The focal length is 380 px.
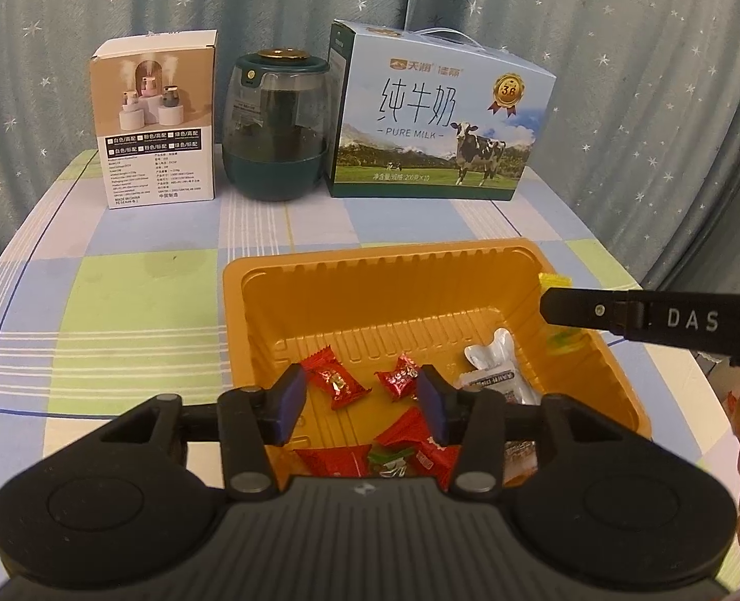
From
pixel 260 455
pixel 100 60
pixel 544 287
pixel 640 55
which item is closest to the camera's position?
pixel 260 455

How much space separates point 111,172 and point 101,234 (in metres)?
0.070

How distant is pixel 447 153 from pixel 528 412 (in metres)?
0.417

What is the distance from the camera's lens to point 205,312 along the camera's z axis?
302mm

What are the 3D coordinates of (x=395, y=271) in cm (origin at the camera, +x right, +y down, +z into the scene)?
(1.9, -2.2, 29.3)

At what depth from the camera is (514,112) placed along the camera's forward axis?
1.390 feet

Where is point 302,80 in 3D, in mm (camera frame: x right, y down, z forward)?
(-67, -219, 335)

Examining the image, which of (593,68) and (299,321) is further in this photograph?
(593,68)

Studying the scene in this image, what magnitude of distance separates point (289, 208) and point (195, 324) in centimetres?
18.9

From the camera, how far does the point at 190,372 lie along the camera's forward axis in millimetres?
263

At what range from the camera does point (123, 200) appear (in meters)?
0.365

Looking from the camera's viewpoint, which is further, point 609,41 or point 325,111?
point 609,41

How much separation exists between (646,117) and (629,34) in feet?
1.015

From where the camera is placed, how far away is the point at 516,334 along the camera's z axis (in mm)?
342

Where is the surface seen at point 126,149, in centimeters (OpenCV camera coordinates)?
(-26.0, -15.8, 32.6)

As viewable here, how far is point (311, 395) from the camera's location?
0.882 ft

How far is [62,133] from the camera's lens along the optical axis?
45.9 centimetres

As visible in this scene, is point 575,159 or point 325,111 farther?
point 575,159

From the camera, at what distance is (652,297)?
111 millimetres

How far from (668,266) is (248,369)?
1487 mm

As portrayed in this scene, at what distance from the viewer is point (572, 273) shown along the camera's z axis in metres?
0.438

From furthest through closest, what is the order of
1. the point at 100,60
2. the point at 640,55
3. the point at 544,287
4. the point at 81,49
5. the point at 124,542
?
the point at 640,55 > the point at 81,49 > the point at 100,60 > the point at 544,287 > the point at 124,542

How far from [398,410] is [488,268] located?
14.7cm
